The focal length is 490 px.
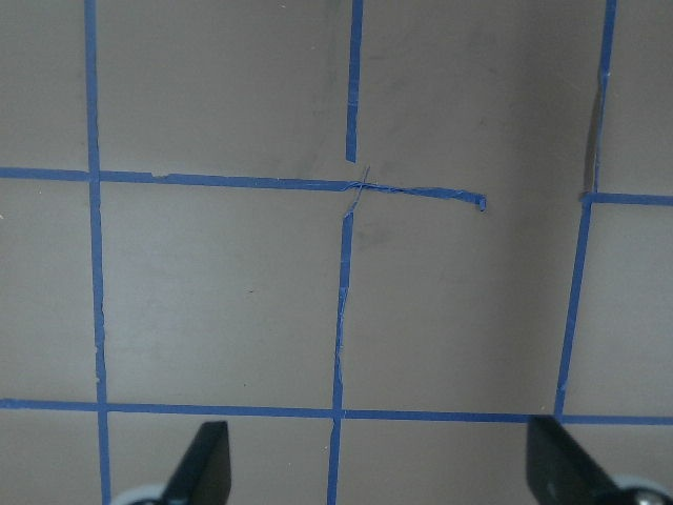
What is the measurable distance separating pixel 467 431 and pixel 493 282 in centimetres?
16.6

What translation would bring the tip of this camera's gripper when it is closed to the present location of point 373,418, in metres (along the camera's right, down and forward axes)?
(0.026, 0.117, 0.359)

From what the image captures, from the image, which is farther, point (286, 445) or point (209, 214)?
point (286, 445)

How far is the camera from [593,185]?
0.481m

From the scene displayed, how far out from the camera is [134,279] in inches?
19.10

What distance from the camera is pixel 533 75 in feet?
1.512

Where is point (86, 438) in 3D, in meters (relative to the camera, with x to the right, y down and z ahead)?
(-0.265, 0.194, 0.514)

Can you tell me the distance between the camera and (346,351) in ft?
1.658

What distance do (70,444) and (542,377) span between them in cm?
50.4

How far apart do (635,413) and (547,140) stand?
313 mm

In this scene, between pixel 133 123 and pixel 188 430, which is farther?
pixel 188 430

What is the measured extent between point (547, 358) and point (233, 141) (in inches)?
15.30

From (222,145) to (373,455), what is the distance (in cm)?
35.9

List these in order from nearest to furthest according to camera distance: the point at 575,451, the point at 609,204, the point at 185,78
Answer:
the point at 575,451
the point at 185,78
the point at 609,204

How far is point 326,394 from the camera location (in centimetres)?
51.3

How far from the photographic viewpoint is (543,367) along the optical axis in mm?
514

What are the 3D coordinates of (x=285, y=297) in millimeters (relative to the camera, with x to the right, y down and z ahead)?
(-53, 43, 493)

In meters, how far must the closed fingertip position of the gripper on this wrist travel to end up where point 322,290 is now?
0.334

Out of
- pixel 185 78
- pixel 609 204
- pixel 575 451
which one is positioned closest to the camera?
pixel 575 451

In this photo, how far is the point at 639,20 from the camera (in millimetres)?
454

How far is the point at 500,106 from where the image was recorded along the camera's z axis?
1.527ft

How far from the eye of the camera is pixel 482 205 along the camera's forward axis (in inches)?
18.93

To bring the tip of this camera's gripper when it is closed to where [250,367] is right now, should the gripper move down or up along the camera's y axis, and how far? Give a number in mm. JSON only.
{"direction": "down", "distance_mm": 60}

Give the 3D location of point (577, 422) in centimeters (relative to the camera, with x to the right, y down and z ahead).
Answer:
(26.0, 18.2, 52.7)

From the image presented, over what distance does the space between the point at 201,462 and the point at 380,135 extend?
15.40 inches

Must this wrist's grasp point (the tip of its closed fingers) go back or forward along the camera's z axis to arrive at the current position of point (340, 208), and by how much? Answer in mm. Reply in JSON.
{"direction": "forward", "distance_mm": 318}

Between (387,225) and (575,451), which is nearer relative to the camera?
(575,451)
